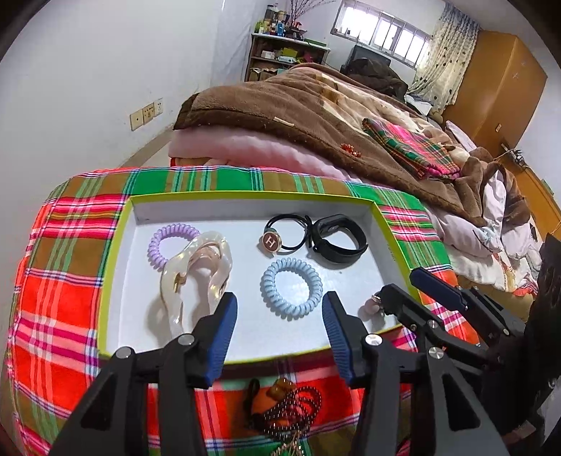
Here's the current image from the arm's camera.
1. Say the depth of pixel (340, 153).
That's 41.2 centimetres.
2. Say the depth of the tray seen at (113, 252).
That's 14.6 centimetres.
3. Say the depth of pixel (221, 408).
That's 11.8 centimetres.
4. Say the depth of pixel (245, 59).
That's 165.3 centimetres.
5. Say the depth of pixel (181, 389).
That's 4.9 centimetres.
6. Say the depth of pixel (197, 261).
That's 19.0 centimetres.
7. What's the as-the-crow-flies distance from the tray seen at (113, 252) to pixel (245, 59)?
About 223.8 centimetres, straight-line.
